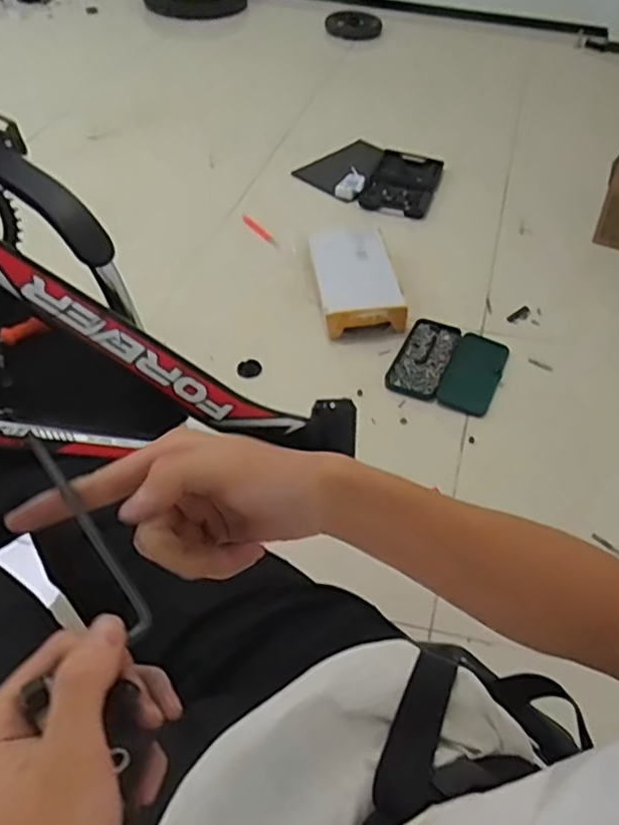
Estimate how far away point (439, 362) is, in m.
1.512
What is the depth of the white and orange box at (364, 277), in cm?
163.2
